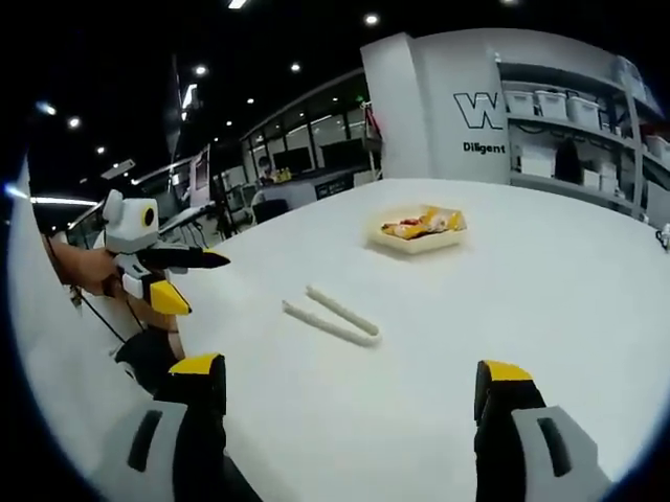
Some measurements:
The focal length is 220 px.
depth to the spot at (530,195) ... 63cm
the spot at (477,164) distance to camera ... 211cm
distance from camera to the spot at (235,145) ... 226cm
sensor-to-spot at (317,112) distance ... 364cm
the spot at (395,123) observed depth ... 228cm
